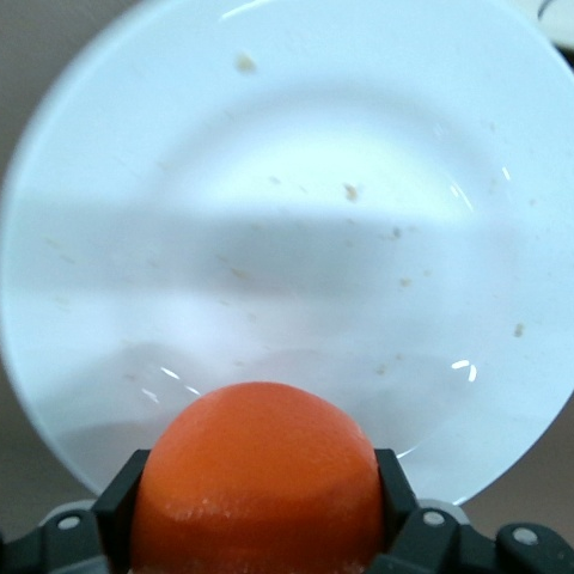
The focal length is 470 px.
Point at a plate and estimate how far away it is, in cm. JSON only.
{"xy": [349, 202], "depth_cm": 17.8}
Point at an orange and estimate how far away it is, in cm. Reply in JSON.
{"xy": [261, 477], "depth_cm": 11.3}
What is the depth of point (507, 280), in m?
0.197
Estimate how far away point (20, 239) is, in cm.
15.3
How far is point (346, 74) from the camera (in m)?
0.155
